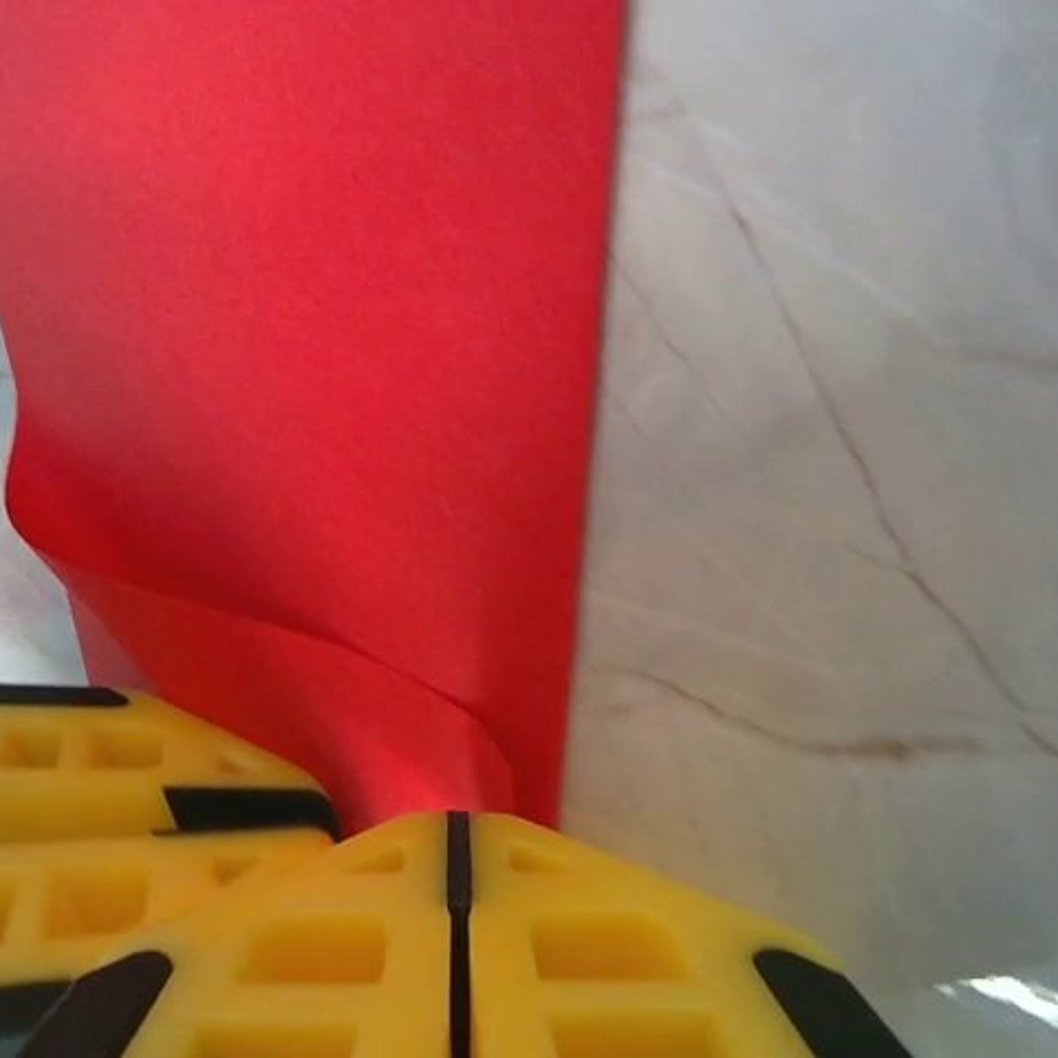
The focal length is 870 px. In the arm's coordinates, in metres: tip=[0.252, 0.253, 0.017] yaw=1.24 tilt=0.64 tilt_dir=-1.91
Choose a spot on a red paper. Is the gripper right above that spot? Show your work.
Red paper: pixel (292, 232)
Spot straight below the gripper: (501, 814)
Gap right in the image ~ -0.024 m
Gap up in the image ~ 0.061 m
Image right, in the arm's axes = (cos(yaw), sin(yaw)) = (cos(1.24), sin(1.24)) = (0.325, 0.946)
Image up, in the arm's axes = (-sin(yaw), cos(yaw)) = (-0.946, 0.325)
Move = gap right * image right + gap up * image up = -0.024 * (0.325, 0.946) + 0.061 * (-0.946, 0.325) = (-0.066, -0.003) m
Goal = tip + move = (0.252, 0.253) + (-0.066, -0.003) = (0.186, 0.250) m
Distance to move = sqrt((-0.066)**2 + (-0.003)**2) = 0.066 m
Lined up (within 0.02 m)? 0.066 >= 0.02, so no
